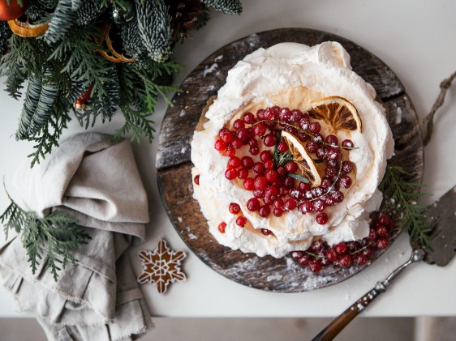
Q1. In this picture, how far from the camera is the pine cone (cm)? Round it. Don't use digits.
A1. Sixty-six centimetres

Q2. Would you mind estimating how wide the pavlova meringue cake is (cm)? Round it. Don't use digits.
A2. Twenty centimetres

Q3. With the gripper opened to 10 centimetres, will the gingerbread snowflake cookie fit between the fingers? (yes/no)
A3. Yes

